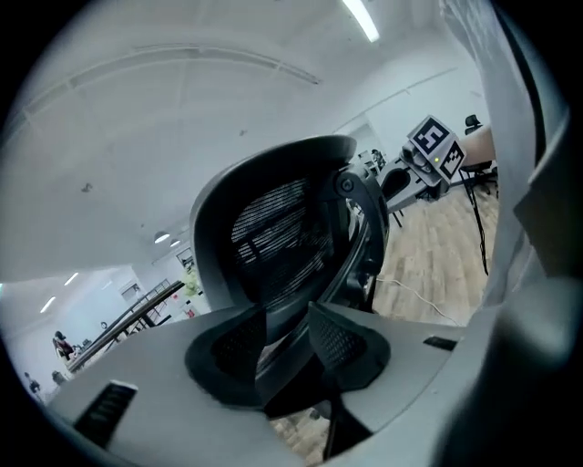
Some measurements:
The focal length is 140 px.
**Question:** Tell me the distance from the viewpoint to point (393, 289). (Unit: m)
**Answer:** Around 1.059 m.

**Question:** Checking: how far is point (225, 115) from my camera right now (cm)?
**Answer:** Estimated at 207.6 cm.

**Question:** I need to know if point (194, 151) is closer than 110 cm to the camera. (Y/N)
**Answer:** N

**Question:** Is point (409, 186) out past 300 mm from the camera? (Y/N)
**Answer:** N

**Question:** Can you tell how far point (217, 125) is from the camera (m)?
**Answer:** Roughly 2.196 m.

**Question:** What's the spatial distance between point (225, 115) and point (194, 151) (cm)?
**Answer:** My estimate is 109.7 cm.

